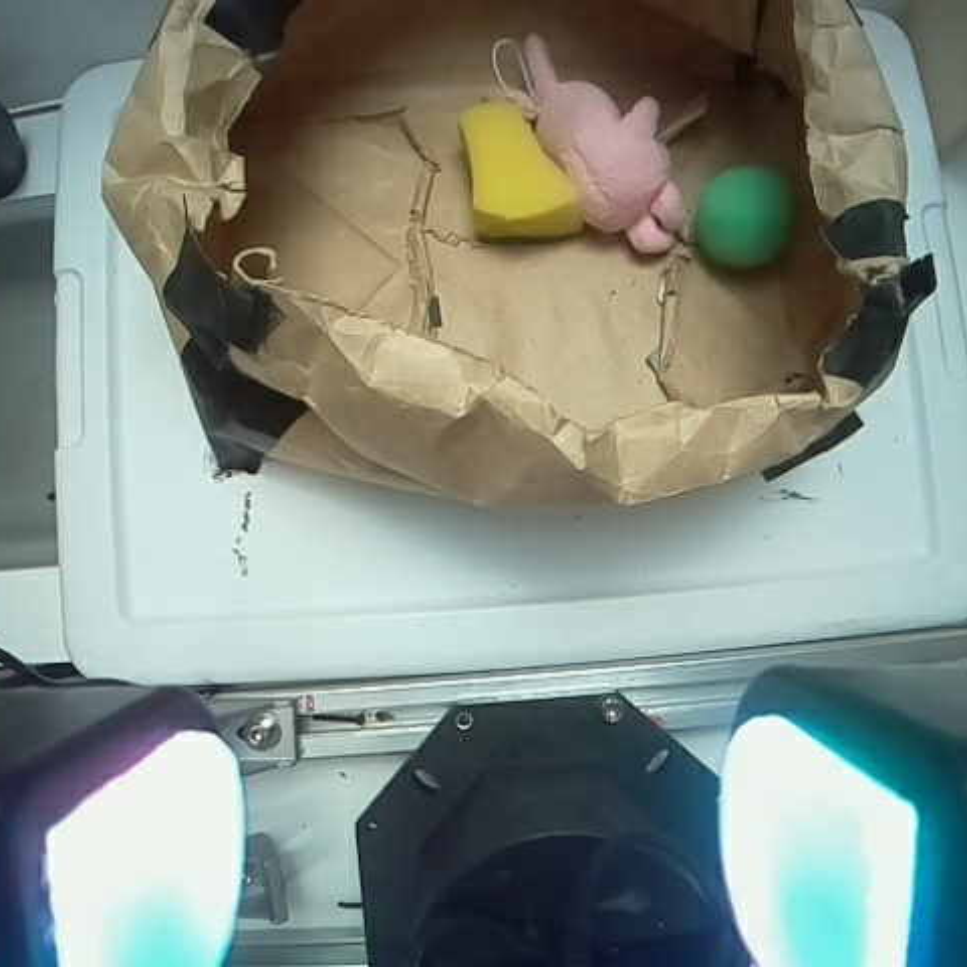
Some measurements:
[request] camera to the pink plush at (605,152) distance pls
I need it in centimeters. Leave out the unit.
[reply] 26.1
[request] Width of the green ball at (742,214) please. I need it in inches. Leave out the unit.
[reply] 1.5
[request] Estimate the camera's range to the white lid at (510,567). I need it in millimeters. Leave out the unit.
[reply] 282
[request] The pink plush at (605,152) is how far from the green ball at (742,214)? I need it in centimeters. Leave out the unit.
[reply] 6.0
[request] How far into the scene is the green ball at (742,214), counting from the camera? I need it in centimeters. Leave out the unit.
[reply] 26.1
